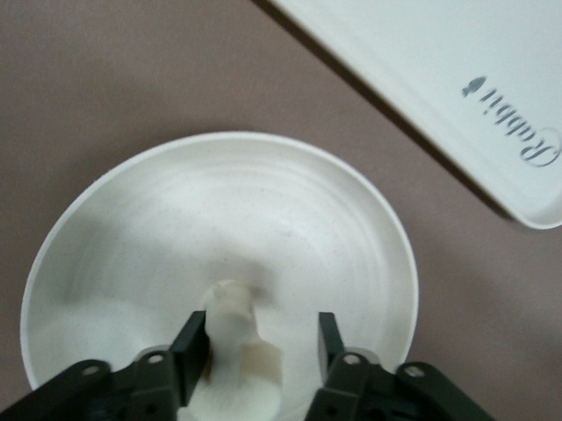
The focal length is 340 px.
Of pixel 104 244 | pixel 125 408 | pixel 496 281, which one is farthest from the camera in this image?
pixel 496 281

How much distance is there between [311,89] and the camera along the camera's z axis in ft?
0.570

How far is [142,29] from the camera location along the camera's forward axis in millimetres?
153

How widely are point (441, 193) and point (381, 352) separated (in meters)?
0.101

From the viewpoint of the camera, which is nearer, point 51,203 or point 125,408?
point 125,408

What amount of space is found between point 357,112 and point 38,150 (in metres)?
0.156

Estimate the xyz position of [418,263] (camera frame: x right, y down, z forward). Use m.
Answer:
(0.084, 0.031, 0.211)

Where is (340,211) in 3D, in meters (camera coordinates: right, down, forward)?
(0.030, -0.001, 0.180)

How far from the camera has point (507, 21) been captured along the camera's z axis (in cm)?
18.8

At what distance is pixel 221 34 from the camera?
0.160 meters

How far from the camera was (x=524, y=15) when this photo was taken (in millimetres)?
190

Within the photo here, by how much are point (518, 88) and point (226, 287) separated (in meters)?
0.203

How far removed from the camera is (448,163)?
200mm

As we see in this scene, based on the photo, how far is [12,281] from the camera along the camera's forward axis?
163 mm

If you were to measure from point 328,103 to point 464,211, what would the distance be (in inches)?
4.32

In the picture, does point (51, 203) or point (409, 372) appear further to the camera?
point (51, 203)

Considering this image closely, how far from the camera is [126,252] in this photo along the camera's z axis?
165 millimetres

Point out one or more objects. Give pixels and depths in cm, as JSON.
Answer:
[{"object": "bun", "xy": [229, 332], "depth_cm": 13.8}, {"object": "plate", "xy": [263, 203], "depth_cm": 17.5}]
